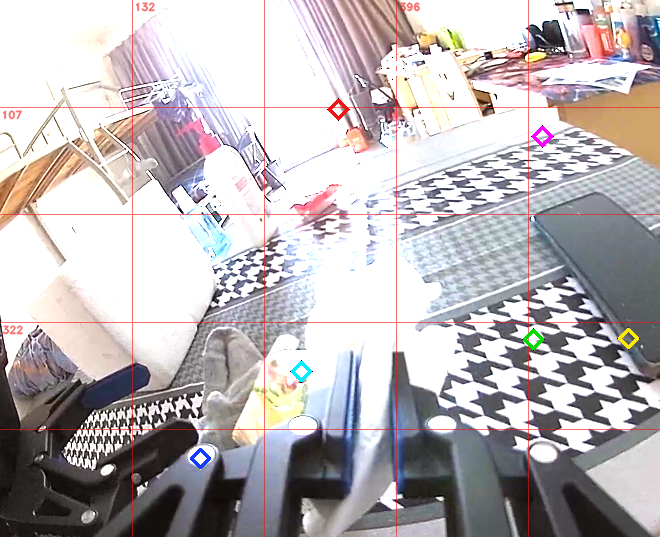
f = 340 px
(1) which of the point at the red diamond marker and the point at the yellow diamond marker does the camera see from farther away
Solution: Farther: the point at the red diamond marker
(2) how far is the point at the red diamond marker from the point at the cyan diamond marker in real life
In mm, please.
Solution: Just about 3702 mm.
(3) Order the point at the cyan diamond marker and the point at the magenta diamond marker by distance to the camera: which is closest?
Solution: Should be the point at the cyan diamond marker.
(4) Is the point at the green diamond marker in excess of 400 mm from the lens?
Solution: no
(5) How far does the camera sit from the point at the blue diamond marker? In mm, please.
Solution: Depth: 65 mm.
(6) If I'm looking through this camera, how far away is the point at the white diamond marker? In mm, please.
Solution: Close to 2384 mm.
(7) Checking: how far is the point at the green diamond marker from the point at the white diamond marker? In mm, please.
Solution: ~2821 mm
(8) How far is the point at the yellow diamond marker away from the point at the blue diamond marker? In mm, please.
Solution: roughly 191 mm
